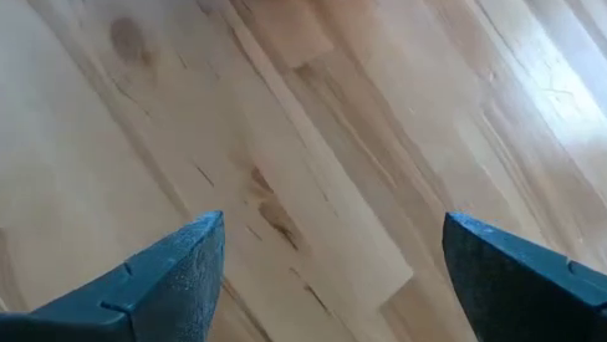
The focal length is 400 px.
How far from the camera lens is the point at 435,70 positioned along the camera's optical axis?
28.4 cm

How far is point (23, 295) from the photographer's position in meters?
0.183

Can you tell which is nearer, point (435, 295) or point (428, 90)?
point (435, 295)

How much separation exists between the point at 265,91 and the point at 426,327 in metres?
0.169

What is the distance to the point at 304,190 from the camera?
0.772ft

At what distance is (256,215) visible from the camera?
8.82 inches

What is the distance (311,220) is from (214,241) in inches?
5.52

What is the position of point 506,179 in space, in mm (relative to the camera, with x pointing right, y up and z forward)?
(142, -6, 283)

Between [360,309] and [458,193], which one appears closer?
[360,309]

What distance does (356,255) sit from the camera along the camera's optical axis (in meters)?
0.237

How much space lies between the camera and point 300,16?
25.9 cm

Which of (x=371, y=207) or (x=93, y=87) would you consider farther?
(x=371, y=207)

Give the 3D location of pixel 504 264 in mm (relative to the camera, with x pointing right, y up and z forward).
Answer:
(40, -18, 80)

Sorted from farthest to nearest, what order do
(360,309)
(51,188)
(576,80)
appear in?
1. (576,80)
2. (360,309)
3. (51,188)

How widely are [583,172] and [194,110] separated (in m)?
0.289

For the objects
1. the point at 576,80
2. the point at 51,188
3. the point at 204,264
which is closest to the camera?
the point at 204,264

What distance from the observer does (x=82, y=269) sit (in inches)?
7.58

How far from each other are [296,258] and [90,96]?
0.140 metres

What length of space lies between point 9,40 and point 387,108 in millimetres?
217

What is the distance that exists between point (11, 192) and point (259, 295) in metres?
0.131

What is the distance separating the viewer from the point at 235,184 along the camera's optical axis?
224 mm

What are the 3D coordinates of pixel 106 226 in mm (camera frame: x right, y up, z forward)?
(-98, -28, 200)

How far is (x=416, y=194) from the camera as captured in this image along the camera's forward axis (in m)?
0.257
